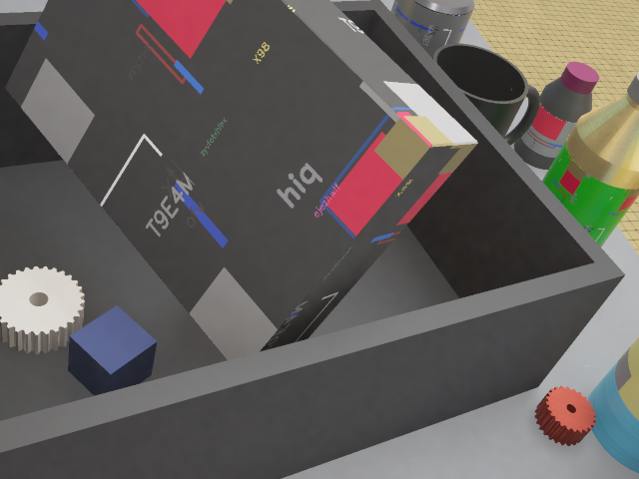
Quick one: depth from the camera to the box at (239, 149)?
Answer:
38.7 cm
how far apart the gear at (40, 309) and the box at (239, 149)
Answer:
17.4 cm
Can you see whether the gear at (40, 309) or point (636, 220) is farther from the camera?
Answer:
Point (636, 220)
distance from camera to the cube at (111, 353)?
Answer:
44.4 cm
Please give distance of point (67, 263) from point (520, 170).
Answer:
30.4 cm
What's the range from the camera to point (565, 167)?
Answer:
58.6 cm
